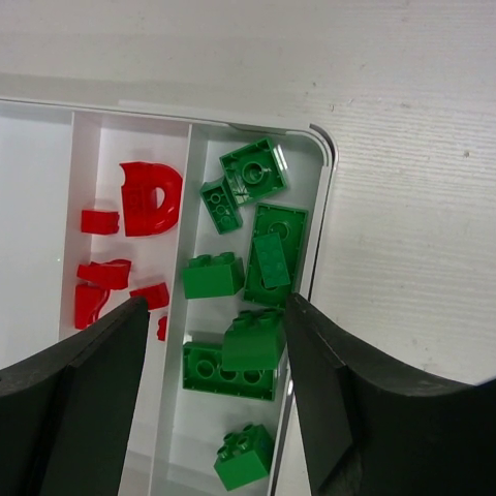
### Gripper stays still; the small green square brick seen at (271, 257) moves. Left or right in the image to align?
left

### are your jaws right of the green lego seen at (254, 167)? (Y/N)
N

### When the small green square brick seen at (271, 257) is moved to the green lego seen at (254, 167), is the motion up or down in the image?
up

